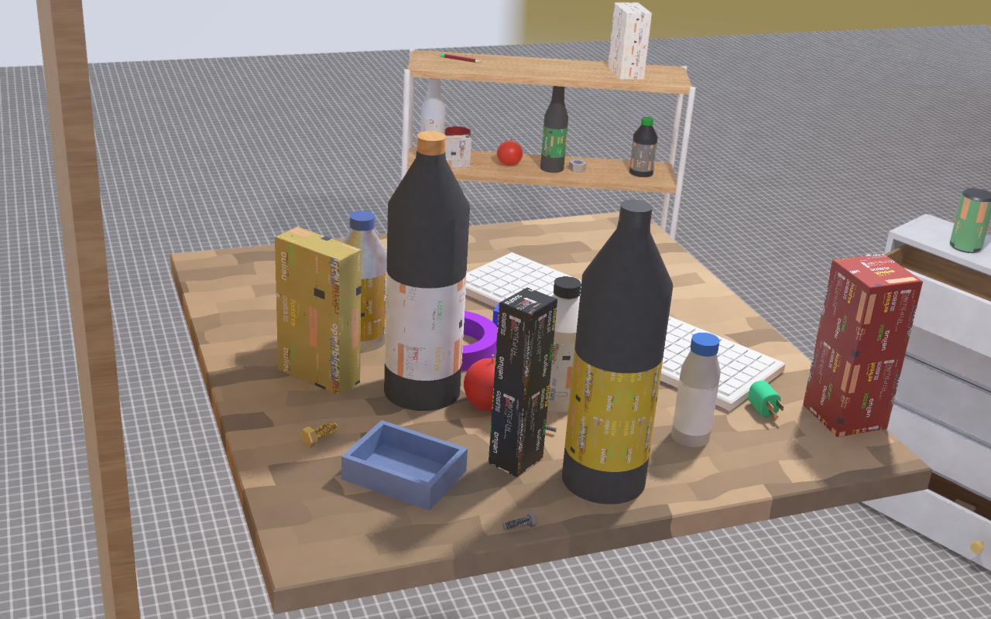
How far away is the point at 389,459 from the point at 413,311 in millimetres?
161

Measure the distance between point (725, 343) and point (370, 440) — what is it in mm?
494

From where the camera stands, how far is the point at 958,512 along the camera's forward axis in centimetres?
267.2

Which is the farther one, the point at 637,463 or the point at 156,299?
the point at 156,299

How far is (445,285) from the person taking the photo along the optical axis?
1.342m

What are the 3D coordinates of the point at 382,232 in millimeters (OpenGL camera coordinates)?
(-366, 249, -4039)

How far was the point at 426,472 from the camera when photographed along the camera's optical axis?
1.299 metres

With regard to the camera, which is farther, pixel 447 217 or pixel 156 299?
pixel 156 299

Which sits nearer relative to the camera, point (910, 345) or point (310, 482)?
point (310, 482)

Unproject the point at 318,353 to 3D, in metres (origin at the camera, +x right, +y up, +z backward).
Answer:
(-0.201, -0.051, -1.420)

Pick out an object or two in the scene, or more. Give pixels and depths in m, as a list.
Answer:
- tray [404, 464]: 1.309 m
- box [861, 343]: 1.356 m

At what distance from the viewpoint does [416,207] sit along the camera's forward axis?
130.2cm

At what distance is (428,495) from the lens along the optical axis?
123.9cm

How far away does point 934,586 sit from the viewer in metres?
2.621

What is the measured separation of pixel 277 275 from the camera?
1411 mm

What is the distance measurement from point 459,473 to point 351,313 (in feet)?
0.756

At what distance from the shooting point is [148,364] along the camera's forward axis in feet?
10.592

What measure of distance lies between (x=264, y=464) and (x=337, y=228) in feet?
9.158
